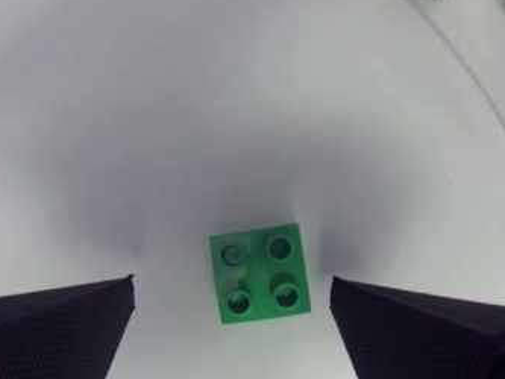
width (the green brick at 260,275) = 31 mm
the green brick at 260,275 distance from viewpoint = 115 mm
